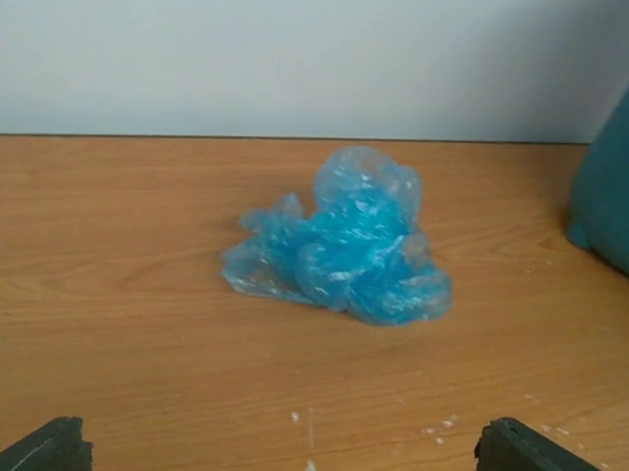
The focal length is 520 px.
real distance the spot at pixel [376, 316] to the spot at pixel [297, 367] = 2.9 inches
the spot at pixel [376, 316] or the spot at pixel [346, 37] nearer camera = the spot at pixel [376, 316]
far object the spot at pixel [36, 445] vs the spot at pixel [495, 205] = the spot at pixel [495, 205]
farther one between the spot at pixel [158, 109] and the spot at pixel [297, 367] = the spot at pixel [158, 109]
